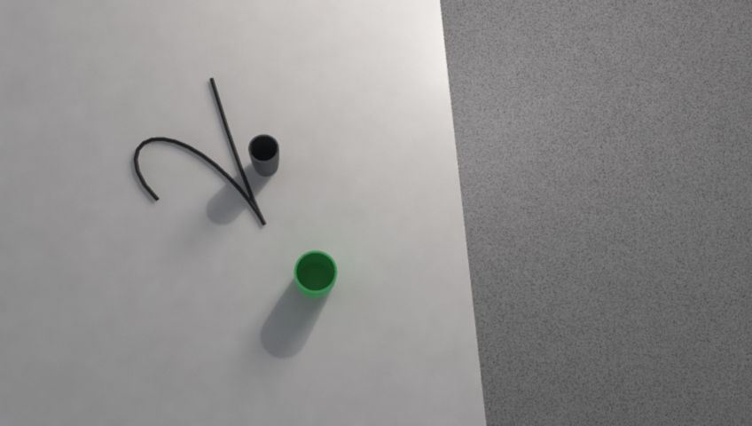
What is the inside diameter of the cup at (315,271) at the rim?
5.9 centimeters.
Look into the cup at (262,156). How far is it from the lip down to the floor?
6.7 centimeters.
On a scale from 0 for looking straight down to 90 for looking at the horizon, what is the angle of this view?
17 deg.
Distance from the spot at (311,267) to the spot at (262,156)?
20.5 centimeters.
